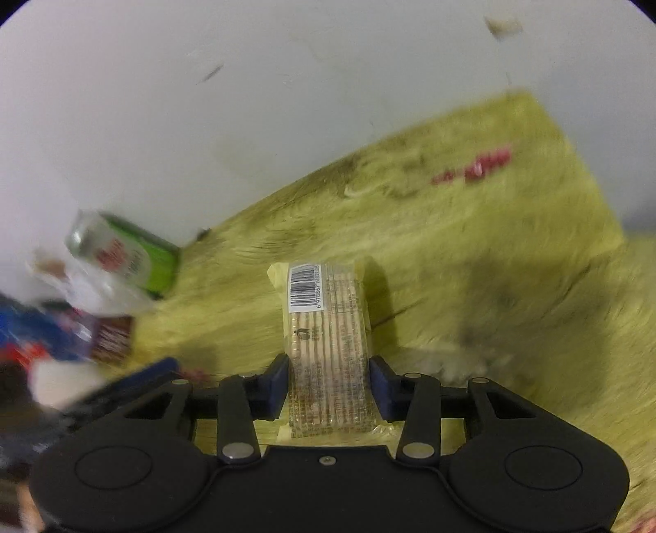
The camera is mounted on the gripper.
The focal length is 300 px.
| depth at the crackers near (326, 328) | 14.2 cm |
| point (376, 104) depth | 21.6 cm |
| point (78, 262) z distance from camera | 31.4 cm |
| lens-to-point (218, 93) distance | 19.7 cm |
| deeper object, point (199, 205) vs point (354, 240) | point (199, 205) |
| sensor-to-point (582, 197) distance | 14.3 cm |
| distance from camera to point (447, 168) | 21.0 cm |
